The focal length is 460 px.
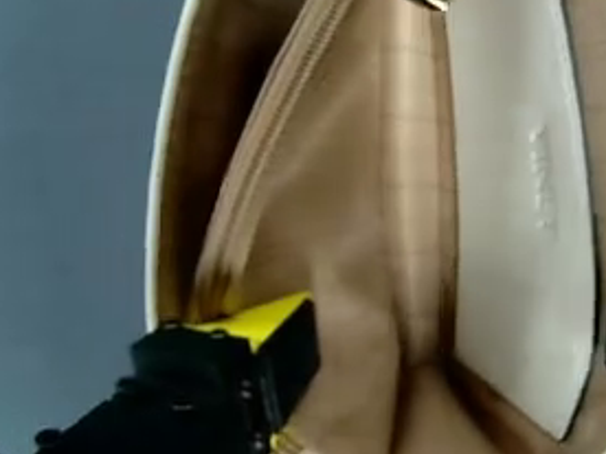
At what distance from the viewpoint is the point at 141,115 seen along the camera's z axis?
0.19 metres

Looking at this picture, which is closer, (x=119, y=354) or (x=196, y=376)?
(x=196, y=376)

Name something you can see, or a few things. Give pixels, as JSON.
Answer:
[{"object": "white inner panel", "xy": [523, 176]}]

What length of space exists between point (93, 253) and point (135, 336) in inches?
1.64

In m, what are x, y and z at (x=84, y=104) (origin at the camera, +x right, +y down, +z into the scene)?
(-0.101, -0.047, 0.189)

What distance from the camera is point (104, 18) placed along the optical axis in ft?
0.60

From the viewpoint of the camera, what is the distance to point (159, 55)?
0.19 meters

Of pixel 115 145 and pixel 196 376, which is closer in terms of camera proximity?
pixel 196 376

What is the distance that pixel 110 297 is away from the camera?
0.21 m

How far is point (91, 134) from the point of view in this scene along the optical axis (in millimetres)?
192

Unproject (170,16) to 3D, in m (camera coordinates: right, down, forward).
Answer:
(-0.063, -0.085, 0.183)

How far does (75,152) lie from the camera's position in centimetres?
19.3

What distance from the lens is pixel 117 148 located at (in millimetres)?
194

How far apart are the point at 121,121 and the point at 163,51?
1.37 inches

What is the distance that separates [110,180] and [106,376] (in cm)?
9.6

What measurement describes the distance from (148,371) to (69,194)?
0.15 m

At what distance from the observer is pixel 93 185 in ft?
0.64
